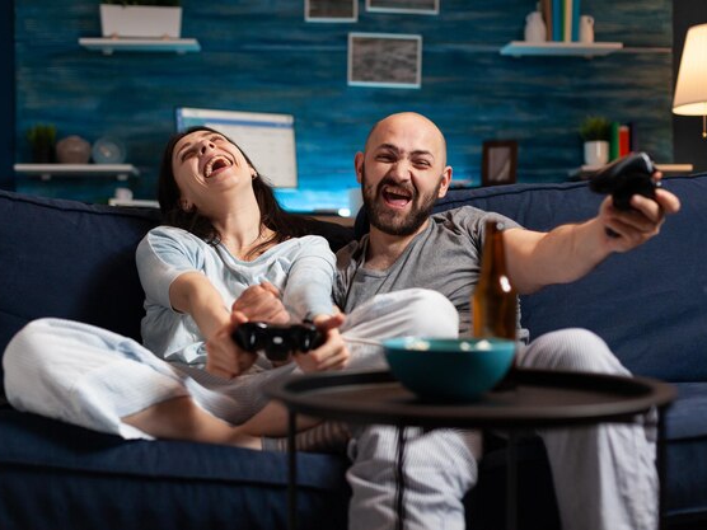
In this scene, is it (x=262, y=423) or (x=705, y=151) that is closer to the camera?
(x=262, y=423)

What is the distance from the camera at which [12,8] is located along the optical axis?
15.2ft

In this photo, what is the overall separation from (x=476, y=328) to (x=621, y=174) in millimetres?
313

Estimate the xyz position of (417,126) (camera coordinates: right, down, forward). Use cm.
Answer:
(15, -32, 214)

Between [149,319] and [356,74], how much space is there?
3.01 meters

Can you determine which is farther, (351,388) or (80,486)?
(80,486)

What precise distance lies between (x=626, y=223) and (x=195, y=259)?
970 mm

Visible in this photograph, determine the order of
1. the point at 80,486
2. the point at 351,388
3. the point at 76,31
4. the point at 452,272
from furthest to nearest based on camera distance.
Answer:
the point at 76,31
the point at 452,272
the point at 80,486
the point at 351,388

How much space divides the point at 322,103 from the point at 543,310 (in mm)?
2903

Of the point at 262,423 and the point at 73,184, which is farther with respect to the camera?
the point at 73,184

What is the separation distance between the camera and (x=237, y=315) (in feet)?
4.58

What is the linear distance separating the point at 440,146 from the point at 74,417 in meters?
1.05

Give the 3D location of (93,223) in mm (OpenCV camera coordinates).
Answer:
(-604, -98, 2163)

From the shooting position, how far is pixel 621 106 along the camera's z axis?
15.9 ft

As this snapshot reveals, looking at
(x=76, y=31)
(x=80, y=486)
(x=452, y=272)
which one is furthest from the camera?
(x=76, y=31)

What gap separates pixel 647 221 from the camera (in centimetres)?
141

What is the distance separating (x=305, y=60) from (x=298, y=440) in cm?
338

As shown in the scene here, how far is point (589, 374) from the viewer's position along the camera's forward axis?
3.96 feet

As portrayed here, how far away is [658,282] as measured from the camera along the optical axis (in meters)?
2.15

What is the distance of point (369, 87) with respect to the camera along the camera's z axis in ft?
15.7

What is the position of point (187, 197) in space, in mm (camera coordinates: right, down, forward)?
(-398, -161, 2227)

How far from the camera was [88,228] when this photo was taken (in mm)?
2146

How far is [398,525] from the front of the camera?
1.36m
